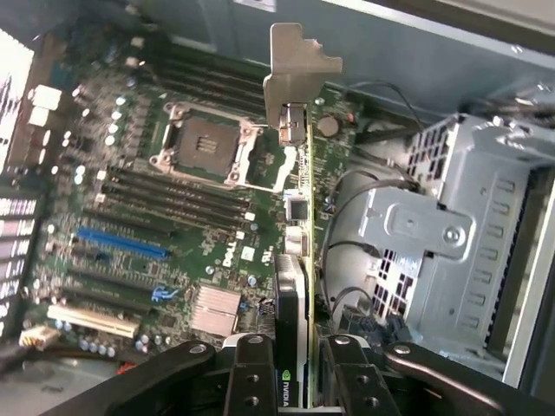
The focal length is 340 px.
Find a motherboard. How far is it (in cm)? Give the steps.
Position in the image: (168, 218)
Opposite edges: (126, 359), (218, 57)
Apparent size = √((218 - 126)² + (359 - 57)²) = 316 px
Actual size ≈ 31.1 cm
Distance = focal length × actual size / apparent size = 340 × 31.1 / 316 = 33.5 cm
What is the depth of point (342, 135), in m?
0.35
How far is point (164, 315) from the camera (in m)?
0.34
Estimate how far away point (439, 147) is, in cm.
29.6
